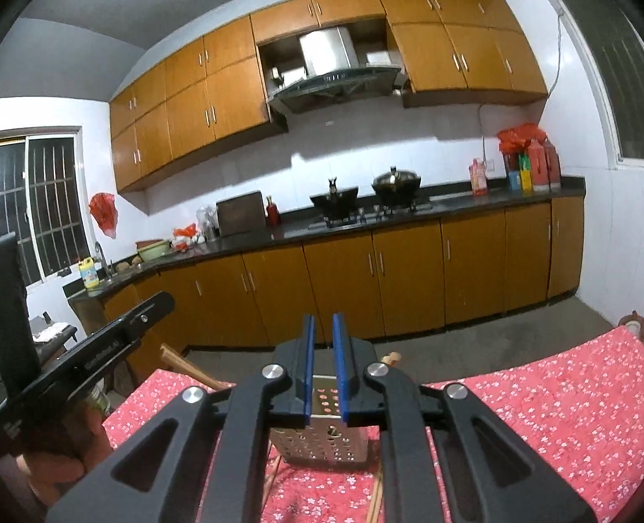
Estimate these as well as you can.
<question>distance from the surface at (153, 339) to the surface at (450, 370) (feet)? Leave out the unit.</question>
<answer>6.1</answer>
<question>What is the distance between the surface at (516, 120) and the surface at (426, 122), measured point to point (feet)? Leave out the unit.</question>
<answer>2.8</answer>
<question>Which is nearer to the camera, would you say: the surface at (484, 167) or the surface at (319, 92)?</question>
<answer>surface at (319, 92)</answer>
